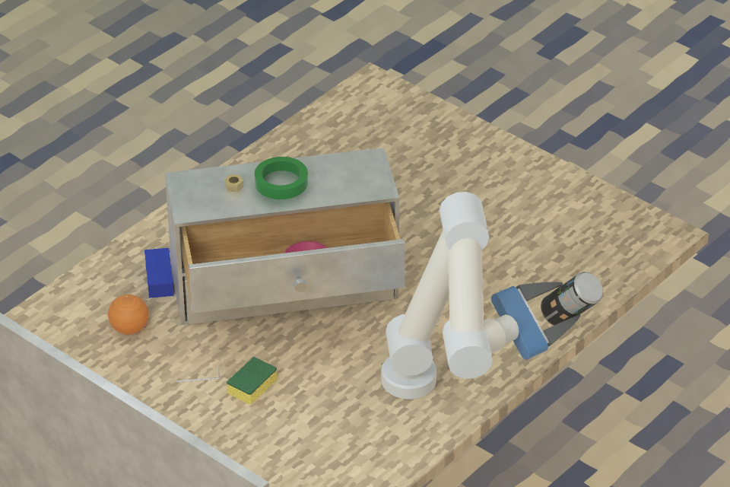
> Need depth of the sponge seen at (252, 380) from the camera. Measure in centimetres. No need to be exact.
485 cm
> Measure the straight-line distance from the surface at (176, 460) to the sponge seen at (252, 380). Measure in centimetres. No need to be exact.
50 cm
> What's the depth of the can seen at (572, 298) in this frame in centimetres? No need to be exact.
475 cm
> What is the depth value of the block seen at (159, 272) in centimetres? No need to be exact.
510 cm
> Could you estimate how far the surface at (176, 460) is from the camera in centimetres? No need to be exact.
438 cm
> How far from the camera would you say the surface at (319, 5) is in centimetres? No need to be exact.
719 cm
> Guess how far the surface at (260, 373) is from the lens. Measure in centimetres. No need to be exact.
487 cm
